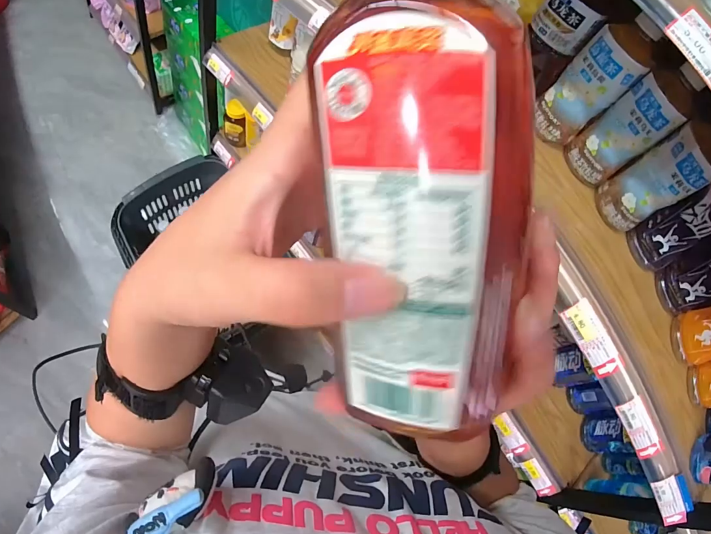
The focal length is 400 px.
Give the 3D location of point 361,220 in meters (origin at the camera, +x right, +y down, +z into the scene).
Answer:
(0.002, -0.012, 0.102)

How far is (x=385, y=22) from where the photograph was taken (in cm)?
8.0

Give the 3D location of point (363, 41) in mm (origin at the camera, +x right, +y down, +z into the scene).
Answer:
(2, -54, 84)

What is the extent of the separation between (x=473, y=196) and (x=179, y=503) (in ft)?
0.528

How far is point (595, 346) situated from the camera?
14.92 inches

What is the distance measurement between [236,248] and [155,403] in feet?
0.448

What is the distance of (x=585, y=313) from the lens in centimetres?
37.9

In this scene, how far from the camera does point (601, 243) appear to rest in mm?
406

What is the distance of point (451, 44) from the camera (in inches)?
3.02

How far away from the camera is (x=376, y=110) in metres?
0.089

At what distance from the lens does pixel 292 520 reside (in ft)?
0.541

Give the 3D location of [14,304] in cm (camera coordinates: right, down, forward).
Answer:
(-127.2, 9.4, 109.1)

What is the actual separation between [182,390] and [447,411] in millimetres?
160

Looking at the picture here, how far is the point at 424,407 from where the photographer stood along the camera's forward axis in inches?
4.59

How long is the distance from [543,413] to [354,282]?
2.280 feet

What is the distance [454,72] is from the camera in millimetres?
79
